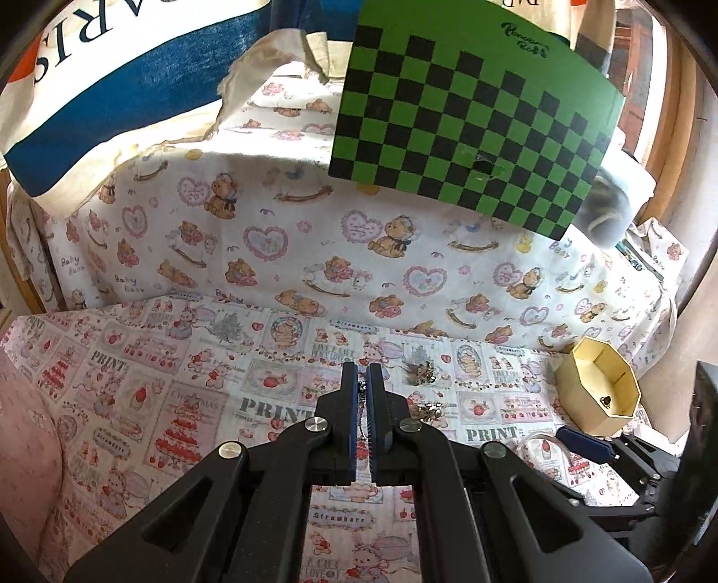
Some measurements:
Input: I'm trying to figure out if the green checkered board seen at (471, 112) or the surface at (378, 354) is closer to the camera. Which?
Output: green checkered board seen at (471, 112)
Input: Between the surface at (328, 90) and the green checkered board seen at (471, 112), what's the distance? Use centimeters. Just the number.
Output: 16.9
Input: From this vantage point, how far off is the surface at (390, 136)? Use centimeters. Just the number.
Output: 12.7
